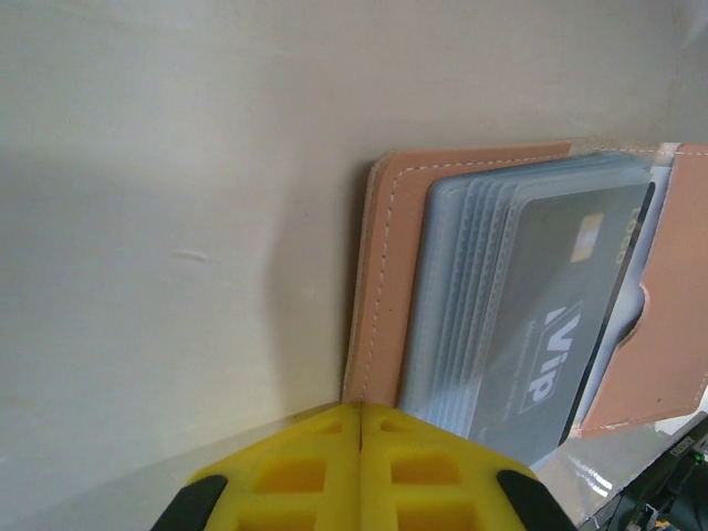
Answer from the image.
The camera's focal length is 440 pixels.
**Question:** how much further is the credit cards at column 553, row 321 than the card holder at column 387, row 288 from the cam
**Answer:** 1.0 inches

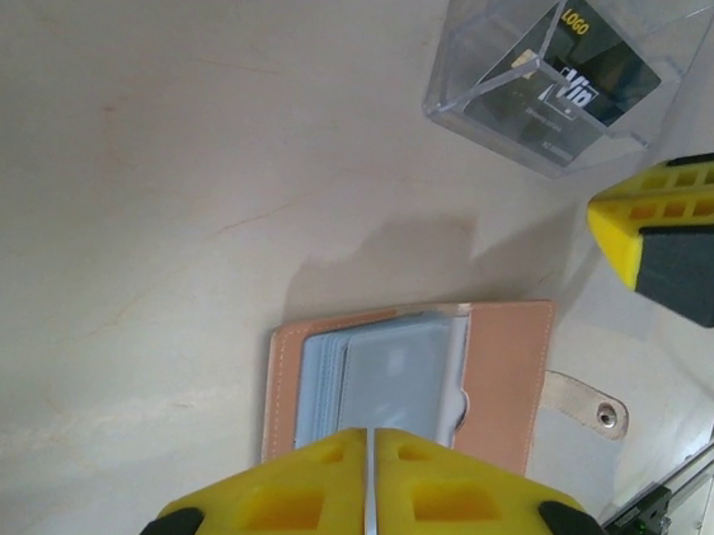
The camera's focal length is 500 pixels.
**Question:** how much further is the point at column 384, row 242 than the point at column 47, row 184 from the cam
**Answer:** 2.9 inches

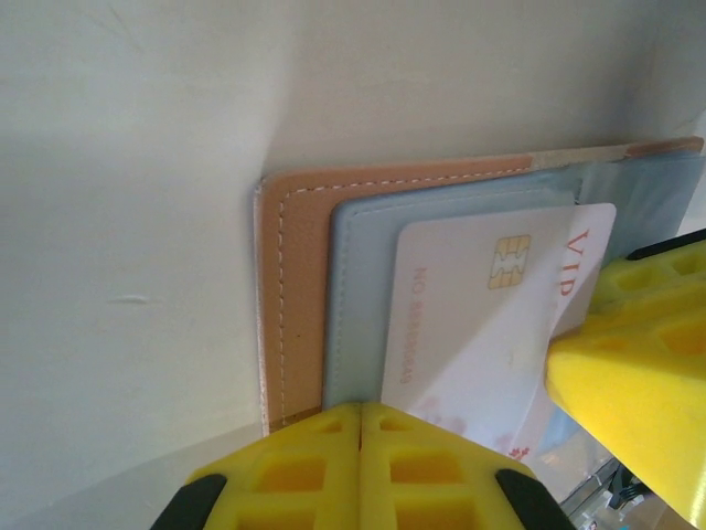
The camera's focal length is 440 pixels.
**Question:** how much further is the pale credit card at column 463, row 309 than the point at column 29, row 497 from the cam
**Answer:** 1.2 inches

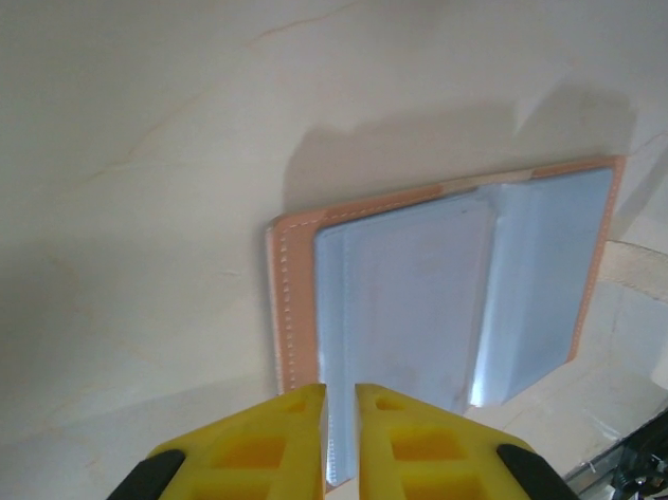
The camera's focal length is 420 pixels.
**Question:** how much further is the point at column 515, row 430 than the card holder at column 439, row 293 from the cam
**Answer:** 3.4 inches

